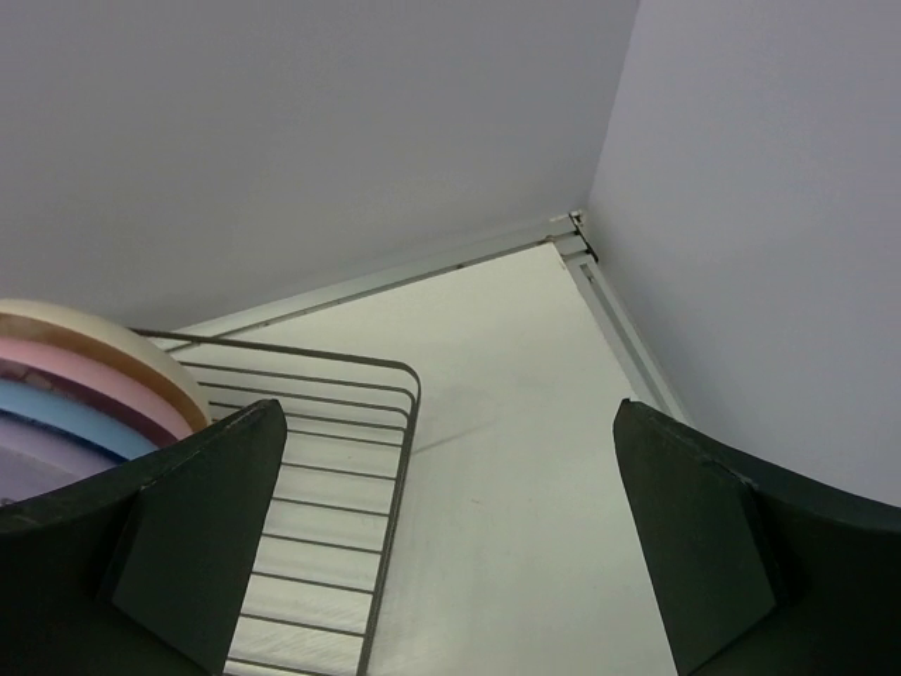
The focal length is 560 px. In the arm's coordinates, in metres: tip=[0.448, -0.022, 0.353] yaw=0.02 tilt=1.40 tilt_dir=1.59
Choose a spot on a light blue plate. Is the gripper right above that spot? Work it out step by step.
Light blue plate: pixel (26, 402)
Spot straight below the gripper: (464, 583)
Offset right in the picture ≈ -0.259 m
Offset up in the picture ≈ 0.075 m
Picture right, in the arm's axes = (cos(yaw), sin(yaw)) = (cos(0.02), sin(0.02)) = (1.000, 0.020)
Picture up, in the arm's axes = (-sin(yaw), cos(yaw)) = (-0.020, 1.000)
Move = offset right * picture right + offset up * picture up = -0.259 * (1.000, 0.020) + 0.075 * (-0.020, 1.000) = (-0.261, 0.070) m
Target = tip + move = (0.448, -0.022) + (-0.261, 0.070) = (0.187, 0.048) m
Length of the move = sqrt((-0.261)^2 + 0.070^2) = 0.270 m
Lined up (within 0.02 m)? 0.270 >= 0.02, so no
